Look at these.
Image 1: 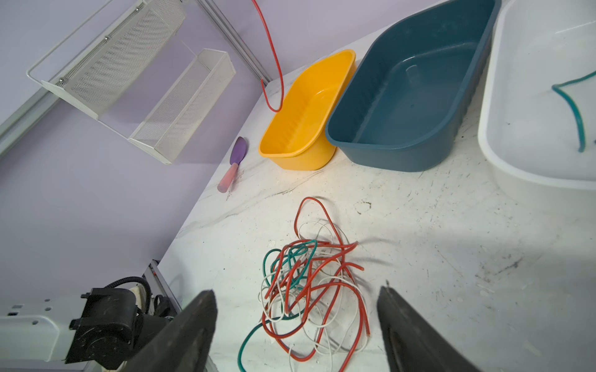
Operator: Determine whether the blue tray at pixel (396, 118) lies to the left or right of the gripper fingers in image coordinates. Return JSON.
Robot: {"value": "right"}
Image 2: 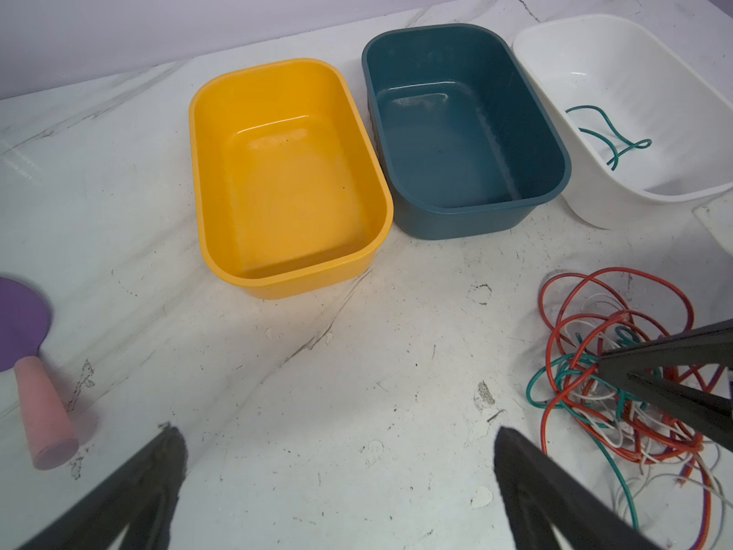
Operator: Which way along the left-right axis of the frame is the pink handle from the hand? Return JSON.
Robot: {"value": "left"}
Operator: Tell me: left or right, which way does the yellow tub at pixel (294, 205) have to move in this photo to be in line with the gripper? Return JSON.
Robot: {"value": "right"}
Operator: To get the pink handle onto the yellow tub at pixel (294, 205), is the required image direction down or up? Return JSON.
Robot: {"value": "up"}
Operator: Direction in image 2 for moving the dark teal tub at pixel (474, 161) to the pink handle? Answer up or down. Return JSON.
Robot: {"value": "down"}
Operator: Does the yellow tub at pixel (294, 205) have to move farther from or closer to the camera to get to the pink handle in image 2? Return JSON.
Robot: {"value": "closer"}
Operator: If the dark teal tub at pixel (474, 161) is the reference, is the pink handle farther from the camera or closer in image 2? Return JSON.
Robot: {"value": "closer"}
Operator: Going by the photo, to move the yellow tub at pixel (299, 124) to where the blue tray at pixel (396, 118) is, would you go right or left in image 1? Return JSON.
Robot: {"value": "right"}
